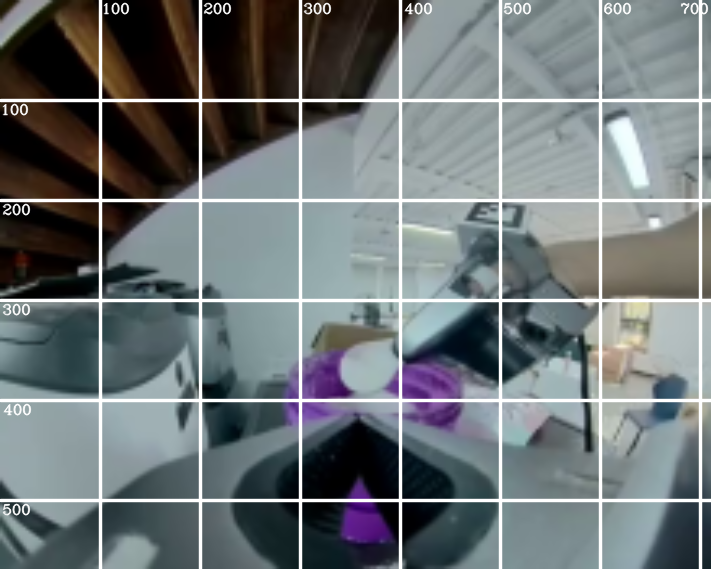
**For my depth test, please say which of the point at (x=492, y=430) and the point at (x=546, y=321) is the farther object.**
point at (x=492, y=430)

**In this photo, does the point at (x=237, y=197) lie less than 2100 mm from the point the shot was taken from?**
Yes

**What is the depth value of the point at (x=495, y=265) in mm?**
164

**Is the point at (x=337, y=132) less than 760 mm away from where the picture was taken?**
No

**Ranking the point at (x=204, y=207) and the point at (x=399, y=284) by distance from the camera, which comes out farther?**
point at (x=399, y=284)

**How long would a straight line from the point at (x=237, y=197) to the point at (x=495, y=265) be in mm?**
1475

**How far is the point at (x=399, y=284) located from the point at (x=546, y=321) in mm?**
5728

